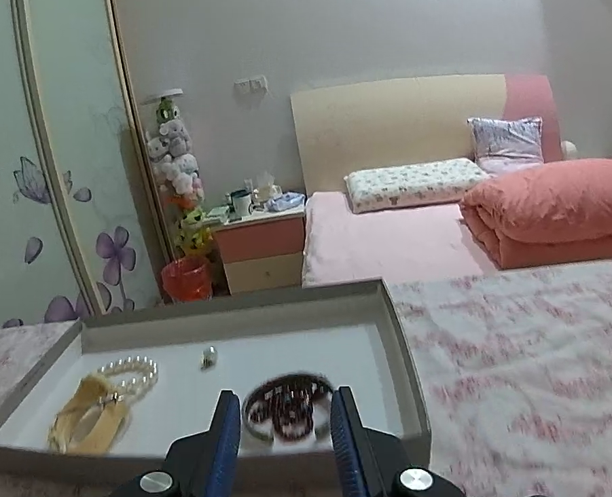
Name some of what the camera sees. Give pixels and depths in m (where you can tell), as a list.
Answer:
- grey shallow tray (406,362)
- small ring (209,356)
- yellowish band (87,423)
- nightstand (263,250): 2.029 m
- pearl bracelet (134,375)
- pink folded quilt (572,212): 0.984 m

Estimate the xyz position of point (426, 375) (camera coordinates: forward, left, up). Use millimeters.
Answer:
(290, -89, -92)

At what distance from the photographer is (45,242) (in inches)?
53.90

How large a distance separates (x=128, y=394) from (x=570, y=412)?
1.122 feet

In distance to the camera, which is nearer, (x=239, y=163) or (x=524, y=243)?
(x=524, y=243)

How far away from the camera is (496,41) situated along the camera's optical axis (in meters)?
1.96

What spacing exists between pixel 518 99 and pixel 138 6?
216.3 centimetres

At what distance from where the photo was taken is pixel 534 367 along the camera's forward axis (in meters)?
0.27

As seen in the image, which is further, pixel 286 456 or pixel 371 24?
pixel 371 24

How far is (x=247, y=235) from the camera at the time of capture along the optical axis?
2015 mm

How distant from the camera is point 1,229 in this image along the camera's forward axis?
1129mm

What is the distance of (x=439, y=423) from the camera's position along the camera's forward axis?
24.1 cm

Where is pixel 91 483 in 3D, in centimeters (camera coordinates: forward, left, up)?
(21.6, 14.0, -15.1)

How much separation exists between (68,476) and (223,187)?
2.16 m

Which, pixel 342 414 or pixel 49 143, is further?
pixel 49 143

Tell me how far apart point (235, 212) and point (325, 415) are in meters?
1.89

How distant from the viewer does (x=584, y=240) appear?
99.5 cm

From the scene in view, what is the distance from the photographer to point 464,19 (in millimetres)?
1943
